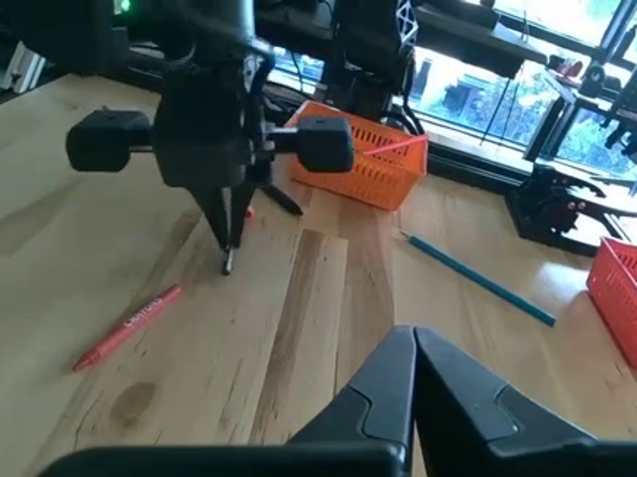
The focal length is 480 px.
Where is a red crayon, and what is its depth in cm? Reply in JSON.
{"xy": [150, 312], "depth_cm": 29.9}
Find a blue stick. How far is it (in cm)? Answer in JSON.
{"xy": [419, 243], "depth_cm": 47.6}
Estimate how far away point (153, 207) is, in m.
0.395
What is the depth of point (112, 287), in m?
0.312
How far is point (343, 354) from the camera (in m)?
0.328
